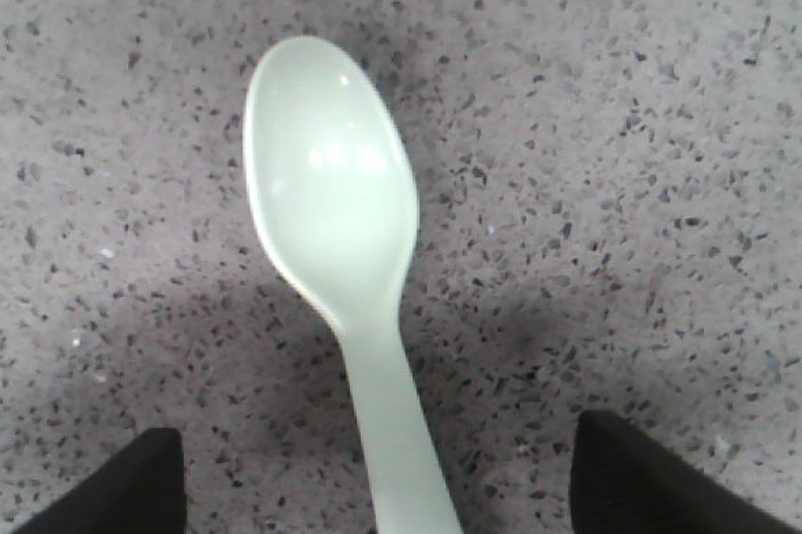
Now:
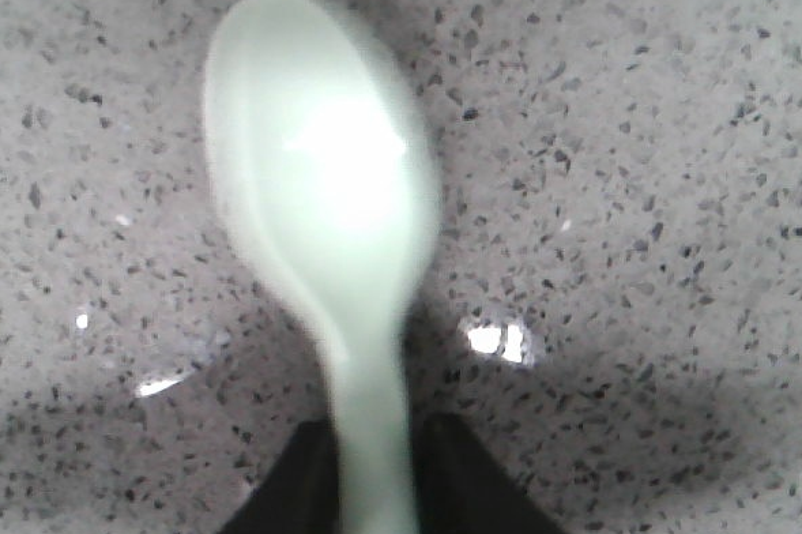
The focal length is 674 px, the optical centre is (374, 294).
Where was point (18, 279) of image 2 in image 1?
[19, 310]
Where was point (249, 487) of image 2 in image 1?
[231, 479]
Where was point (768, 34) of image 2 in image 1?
[645, 57]
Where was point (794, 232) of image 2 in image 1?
[686, 222]
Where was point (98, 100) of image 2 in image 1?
[81, 152]
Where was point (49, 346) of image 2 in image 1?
[48, 366]
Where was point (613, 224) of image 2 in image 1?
[528, 226]
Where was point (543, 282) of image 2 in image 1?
[474, 281]
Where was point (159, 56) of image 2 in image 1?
[131, 112]
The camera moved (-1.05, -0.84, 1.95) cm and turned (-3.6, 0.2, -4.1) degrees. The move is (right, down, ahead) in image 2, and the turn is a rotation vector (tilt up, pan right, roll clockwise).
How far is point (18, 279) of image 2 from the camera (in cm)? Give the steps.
In image 1: (19, 310)
Lens distortion: small
Corrected for the turn = (19, 310) rotated by (3.6, -0.2, 4.1) degrees = (17, 242)
Disparity in y = 242 − 279 = -37 px
Pixels from centre = 242 − 294 = -52 px
Depth = (focal length × move down − pixels from centre × move ahead) ÷ disparity = (674 × (-0.84) − (-52) × 1.95) ÷ (-37) = (-566.16 − (-101.4)) ÷ (-37) = -464.76 ÷ (-37) = 12.6 cm
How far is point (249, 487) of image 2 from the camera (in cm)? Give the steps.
In image 1: (231, 479)
Lens distortion: small
Corrected for the turn = (231, 479) rotated by (3.6, -0.2, 4.1) degrees = (219, 424)
Disparity in y = 424 − 487 = -63 px
Pixels from centre = 424 − 294 = 130 px
Depth = (focal length × move down − pixels from centre × move ahead) ÷ disparity = (674 × (-0.84) − 130 × 1.95) ÷ (-63) = (-566.16 − 253.5) ÷ (-63) = -819.66 ÷ (-63) = 13.0 cm
